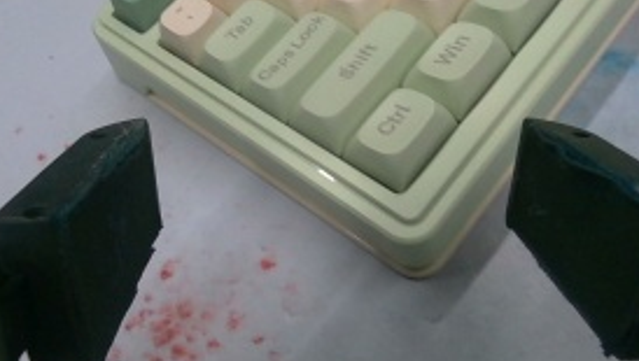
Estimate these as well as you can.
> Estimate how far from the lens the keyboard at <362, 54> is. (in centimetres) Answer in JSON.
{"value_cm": 12.9}
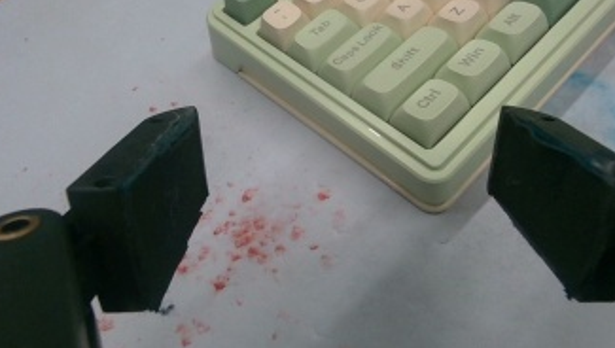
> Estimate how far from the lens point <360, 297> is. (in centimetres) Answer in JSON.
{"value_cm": 13.7}
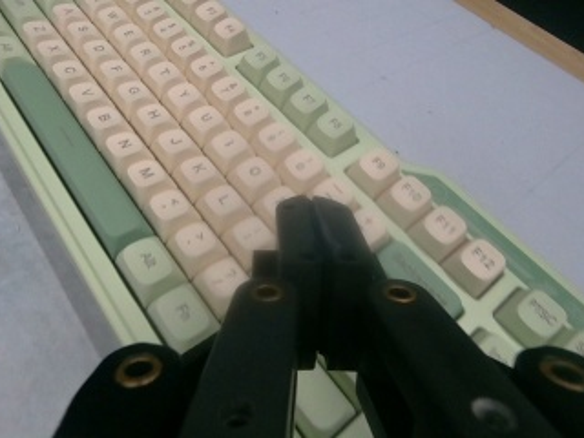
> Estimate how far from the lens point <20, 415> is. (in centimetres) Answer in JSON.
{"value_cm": 13.0}
